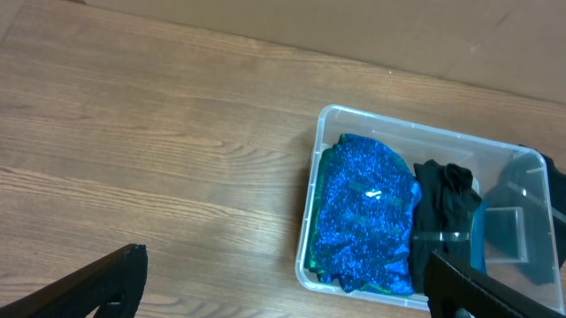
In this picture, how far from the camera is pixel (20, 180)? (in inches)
19.8
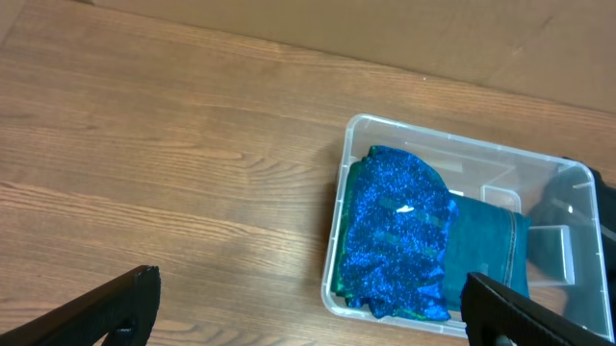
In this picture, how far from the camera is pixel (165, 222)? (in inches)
20.3
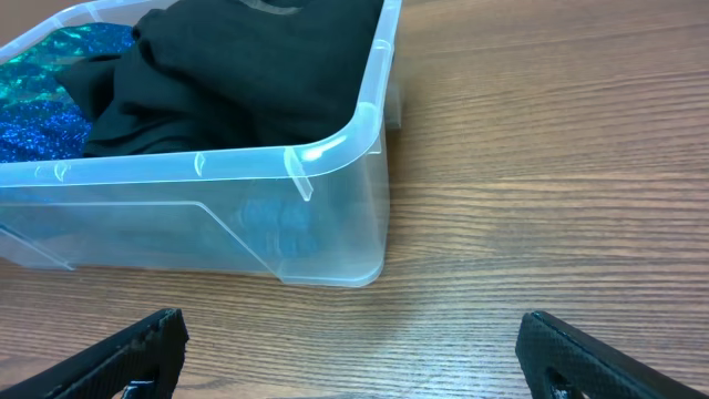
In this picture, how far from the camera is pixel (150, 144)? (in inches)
8.4
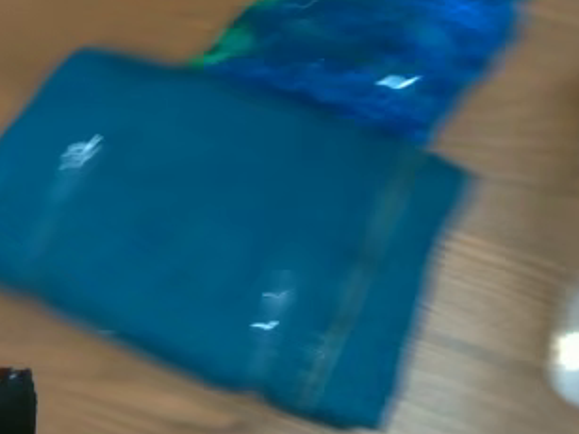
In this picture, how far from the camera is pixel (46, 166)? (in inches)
15.5
